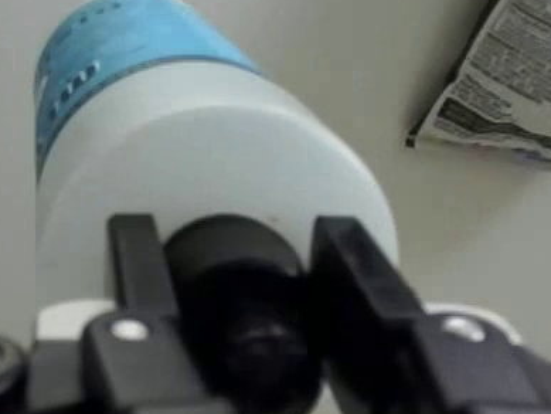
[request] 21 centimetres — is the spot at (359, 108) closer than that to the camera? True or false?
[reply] false
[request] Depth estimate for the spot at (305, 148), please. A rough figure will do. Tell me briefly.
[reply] The depth of the spot at (305, 148) is 18 centimetres.
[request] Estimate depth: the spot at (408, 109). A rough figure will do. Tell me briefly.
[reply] The spot at (408, 109) lies at roughly 50 centimetres from the camera.
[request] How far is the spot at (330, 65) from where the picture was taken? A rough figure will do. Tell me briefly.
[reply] Relative to the camera, the spot at (330, 65) sits at a depth of 47 centimetres.
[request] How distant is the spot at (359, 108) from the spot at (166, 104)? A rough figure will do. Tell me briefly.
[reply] The estimated distance from the spot at (359, 108) to the spot at (166, 104) is 32 centimetres.
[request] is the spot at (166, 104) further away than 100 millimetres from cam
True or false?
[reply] true
